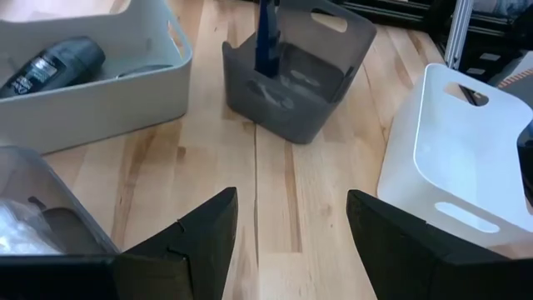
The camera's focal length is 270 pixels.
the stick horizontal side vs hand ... left
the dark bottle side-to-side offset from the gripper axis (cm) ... 23.1 left
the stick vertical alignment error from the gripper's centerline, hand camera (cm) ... 7.3 up
